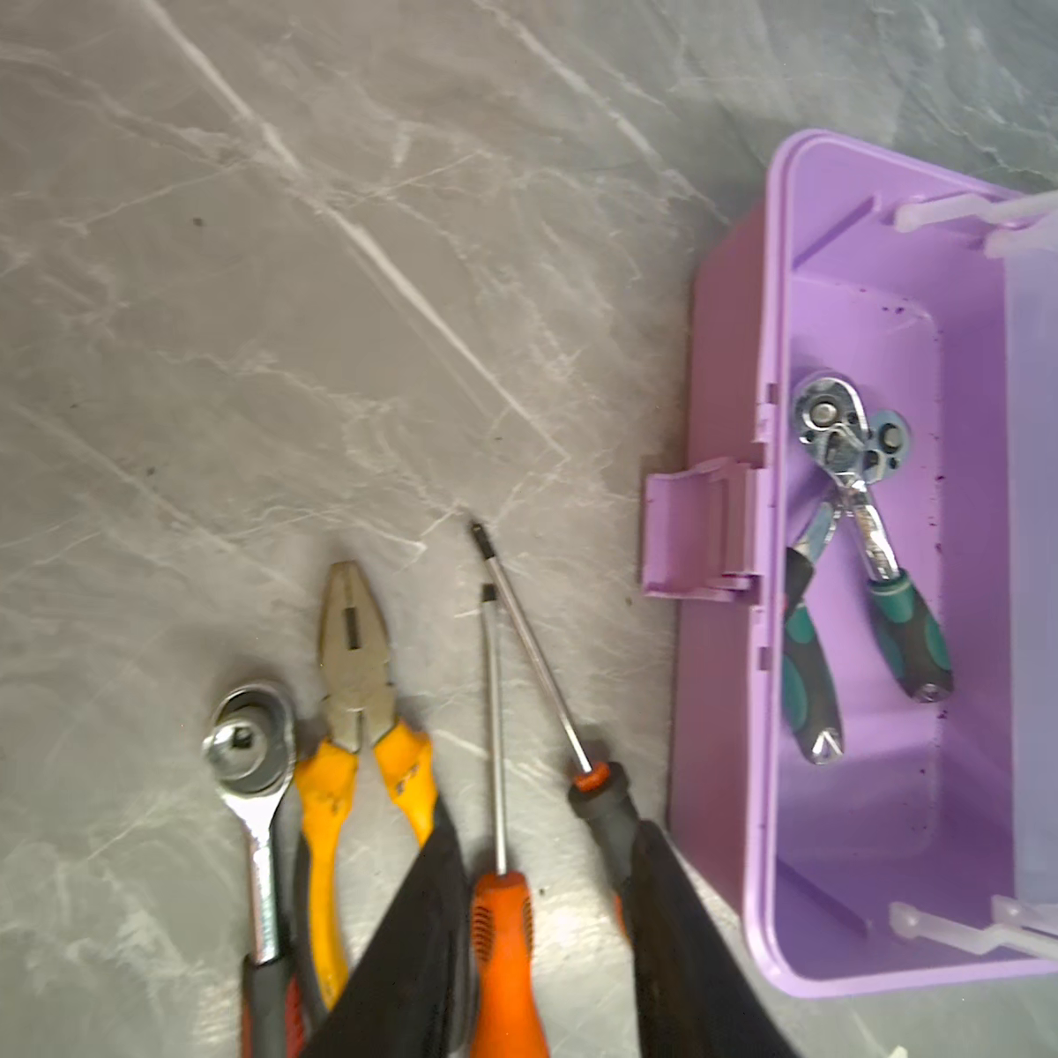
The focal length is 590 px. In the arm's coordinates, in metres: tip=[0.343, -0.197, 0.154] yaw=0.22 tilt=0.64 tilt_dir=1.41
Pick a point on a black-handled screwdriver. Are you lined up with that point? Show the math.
Black-handled screwdriver: at (600, 805)
Going straight down, the gripper lands at: (441, 708)
Error right in the image ≈ 0.056 m
Error up in the image ≈ -0.032 m
Image right, in the arm's axes = (cos(yaw), sin(yaw)) = (cos(0.22), sin(0.22)) = (0.976, 0.218)
Image up, in the arm's axes = (-sin(yaw), cos(yaw)) = (-0.218, 0.976)
Move = error right * image right + error up * image up = 0.056 * (0.976, 0.218) + (-0.032) * (-0.218, 0.976) = (0.062, -0.019) m
Goal = tip + move = (0.343, -0.197) + (0.062, -0.019) = (0.405, -0.216) m
Distance to move = sqrt(0.062^2 + (-0.019)^2) = 0.065 m
Lined up (within 0.02 m)? 0.065 >= 0.02, so no
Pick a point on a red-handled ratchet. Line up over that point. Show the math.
Red-handled ratchet: at (252, 733)
Going straight down, the gripper lands at: (441, 708)
Error right in the image ≈ -0.063 m
Error up in the image ≈ -0.002 m
Image right, in the arm's axes = (cos(yaw), sin(yaw)) = (cos(0.22), sin(0.22)) = (0.976, 0.218)
Image up, in the arm's axes = (-sin(yaw), cos(yaw)) = (-0.218, 0.976)
Move = error right * image right + error up * image up = -0.063 * (0.976, 0.218) + (-0.002) * (-0.218, 0.976) = (-0.061, -0.016) m
Goal = tip + move = (0.343, -0.197) + (-0.061, -0.016) = (0.282, -0.213) m
Distance to move = sqrt((-0.061)^2 + (-0.016)^2) = 0.063 m
Lined up already (within 0.02 m)? 0.063 >= 0.02, so no
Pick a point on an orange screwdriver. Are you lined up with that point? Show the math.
Orange screwdriver: at (503, 944)
Going straight down, the gripper lands at: (441, 708)
Error right in the image ≈ 0.021 m
Error up in the image ≈ -0.073 m
Image right, in the arm's axes = (cos(yaw), sin(yaw)) = (cos(0.22), sin(0.22)) = (0.976, 0.218)
Image up, in the arm's axes = (-sin(yaw), cos(yaw)) = (-0.218, 0.976)
Move = error right * image right + error up * image up = 0.021 * (0.976, 0.218) + (-0.073) * (-0.218, 0.976) = (0.036, -0.067) m
Goal = tip + move = (0.343, -0.197) + (0.036, -0.067) = (0.379, -0.264) m
Distance to move = sqrt(0.036^2 + (-0.067)^2) = 0.076 m
Lined up (within 0.02 m)? 0.076 >= 0.02, so no
